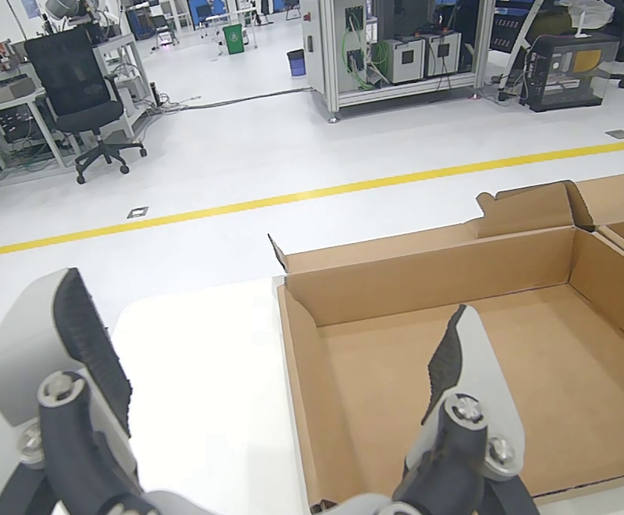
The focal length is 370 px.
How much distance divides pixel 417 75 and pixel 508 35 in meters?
0.706

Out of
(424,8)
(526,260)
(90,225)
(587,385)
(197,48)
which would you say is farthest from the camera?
(197,48)

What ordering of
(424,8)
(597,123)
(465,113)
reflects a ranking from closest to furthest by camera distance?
1. (597,123)
2. (465,113)
3. (424,8)

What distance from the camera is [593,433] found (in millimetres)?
287

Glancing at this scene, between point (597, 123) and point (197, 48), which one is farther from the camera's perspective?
point (197, 48)

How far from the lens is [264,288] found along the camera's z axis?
19.05 inches

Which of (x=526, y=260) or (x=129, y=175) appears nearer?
(x=526, y=260)

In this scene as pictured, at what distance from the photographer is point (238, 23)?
6113 millimetres

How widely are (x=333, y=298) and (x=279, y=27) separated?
22.787 feet

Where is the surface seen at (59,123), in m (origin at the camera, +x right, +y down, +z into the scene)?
(-1.875, -1.011, 2.534)

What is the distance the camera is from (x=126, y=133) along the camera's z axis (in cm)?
320.3

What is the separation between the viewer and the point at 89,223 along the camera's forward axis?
7.173ft

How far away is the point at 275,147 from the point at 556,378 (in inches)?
104.87

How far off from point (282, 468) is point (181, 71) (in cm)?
582.3

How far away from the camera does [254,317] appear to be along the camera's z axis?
1.437 ft

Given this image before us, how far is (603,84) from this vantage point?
9.062 ft

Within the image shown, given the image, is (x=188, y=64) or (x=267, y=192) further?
(x=188, y=64)

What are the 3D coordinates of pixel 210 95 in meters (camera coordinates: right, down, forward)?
(-1.135, -1.820, 4.104)

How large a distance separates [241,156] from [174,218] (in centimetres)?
84.9

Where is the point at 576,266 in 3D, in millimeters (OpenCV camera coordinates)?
(279, 10, 412)

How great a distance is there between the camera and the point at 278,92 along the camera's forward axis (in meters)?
3.895

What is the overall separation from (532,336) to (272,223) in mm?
1647

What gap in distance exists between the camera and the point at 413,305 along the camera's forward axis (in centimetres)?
41.2
